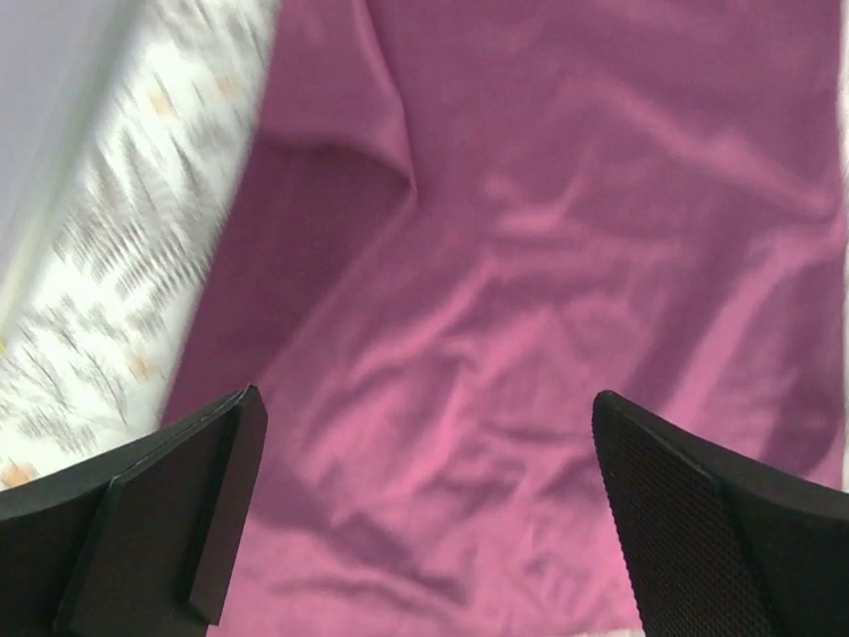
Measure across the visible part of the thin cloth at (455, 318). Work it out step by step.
Actual size ≈ 40.9 cm
Endpoints: (195, 318), (841, 318)
Size in pixels = 841 - 195 = 646 px
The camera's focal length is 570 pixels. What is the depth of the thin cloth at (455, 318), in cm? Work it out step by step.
Depth = focal length × actual size / size in pixels = 570 × 40.9 / 646 = 36.1 cm
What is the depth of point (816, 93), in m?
0.36
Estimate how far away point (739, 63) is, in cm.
35.8
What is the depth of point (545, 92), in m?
0.35
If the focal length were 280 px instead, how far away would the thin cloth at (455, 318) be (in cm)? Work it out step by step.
Depth = focal length × actual size / size in pixels = 280 × 40.9 / 646 = 17.7 cm
